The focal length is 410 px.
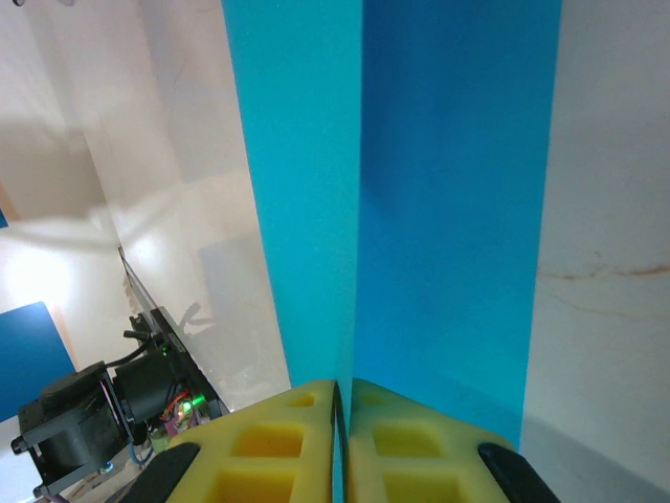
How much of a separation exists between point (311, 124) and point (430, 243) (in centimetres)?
4.4

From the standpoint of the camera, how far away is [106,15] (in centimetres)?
24.9

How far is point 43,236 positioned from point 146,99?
1.603 ft

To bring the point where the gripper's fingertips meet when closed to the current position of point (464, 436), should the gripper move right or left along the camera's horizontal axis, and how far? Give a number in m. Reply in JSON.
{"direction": "right", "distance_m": 0.020}

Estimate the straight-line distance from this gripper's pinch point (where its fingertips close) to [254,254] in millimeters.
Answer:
90

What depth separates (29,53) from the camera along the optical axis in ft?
1.745

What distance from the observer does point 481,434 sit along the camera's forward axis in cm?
6.6

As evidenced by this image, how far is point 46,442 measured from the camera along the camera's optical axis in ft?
1.146

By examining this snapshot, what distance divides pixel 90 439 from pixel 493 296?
41.5 cm

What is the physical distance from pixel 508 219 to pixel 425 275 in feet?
0.078

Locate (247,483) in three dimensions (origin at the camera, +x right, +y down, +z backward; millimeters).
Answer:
(-12, 34, -59)

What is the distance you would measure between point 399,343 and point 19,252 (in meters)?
0.673

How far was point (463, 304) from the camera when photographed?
3.19 inches

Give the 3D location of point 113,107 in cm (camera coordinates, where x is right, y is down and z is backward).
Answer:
(-17.6, -11.5, -32.6)

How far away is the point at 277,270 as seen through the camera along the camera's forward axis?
0.506 feet

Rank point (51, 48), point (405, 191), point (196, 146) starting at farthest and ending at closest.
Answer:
point (51, 48), point (196, 146), point (405, 191)

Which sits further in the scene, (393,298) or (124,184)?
(124,184)

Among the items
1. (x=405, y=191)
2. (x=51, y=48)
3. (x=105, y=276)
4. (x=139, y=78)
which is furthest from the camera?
(x=105, y=276)

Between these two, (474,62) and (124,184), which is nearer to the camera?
(474,62)

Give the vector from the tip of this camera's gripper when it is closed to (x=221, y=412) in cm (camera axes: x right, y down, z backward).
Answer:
(-10.7, 11.8, -29.3)

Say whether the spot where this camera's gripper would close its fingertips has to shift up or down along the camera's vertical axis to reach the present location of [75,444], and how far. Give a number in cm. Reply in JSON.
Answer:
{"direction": "down", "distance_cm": 13.6}

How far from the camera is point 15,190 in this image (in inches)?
22.15

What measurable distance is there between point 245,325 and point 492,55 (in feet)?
0.606

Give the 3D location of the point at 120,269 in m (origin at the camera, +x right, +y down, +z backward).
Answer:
(-0.355, 0.031, -0.685)

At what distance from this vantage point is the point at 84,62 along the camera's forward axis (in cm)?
37.6

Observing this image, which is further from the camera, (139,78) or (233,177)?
(139,78)

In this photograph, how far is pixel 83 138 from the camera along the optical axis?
1.950 feet
